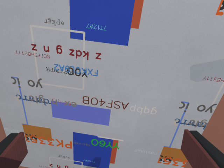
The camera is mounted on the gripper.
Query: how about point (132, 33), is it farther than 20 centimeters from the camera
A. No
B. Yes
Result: A
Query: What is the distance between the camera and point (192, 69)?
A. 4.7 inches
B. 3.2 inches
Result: A
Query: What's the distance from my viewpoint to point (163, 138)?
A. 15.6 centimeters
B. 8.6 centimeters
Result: A
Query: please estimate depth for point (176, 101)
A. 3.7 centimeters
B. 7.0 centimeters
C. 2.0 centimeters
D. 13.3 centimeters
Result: D
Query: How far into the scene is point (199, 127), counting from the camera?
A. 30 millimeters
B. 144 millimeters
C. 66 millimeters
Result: B
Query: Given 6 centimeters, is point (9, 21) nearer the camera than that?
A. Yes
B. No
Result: B
